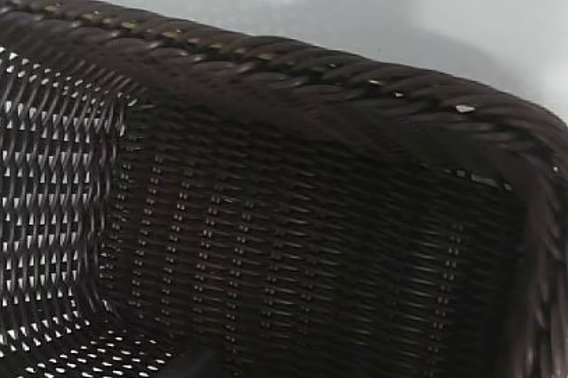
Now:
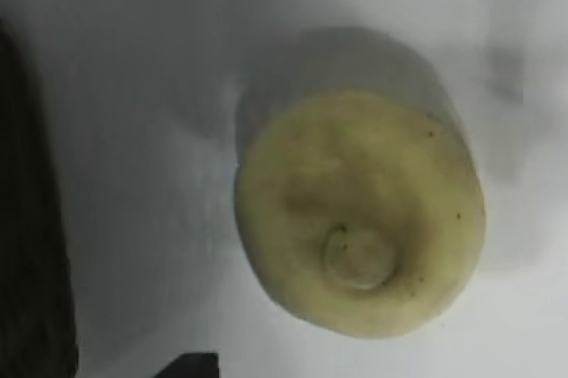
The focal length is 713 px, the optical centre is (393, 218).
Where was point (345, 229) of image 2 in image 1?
out of view
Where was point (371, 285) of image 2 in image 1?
out of view
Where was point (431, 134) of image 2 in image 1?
out of view
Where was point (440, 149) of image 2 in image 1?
out of view
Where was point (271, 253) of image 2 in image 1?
out of view
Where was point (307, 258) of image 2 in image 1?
out of view
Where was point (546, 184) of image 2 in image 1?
out of view
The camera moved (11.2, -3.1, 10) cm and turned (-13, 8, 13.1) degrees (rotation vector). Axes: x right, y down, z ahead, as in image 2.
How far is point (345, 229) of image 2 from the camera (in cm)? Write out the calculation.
Same point in image 1: out of view, so can't triangulate
Estimated depth ≈ 15.8 cm
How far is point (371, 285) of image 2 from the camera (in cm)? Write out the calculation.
Same point in image 1: out of view, so can't triangulate
Estimated depth ≈ 15.3 cm
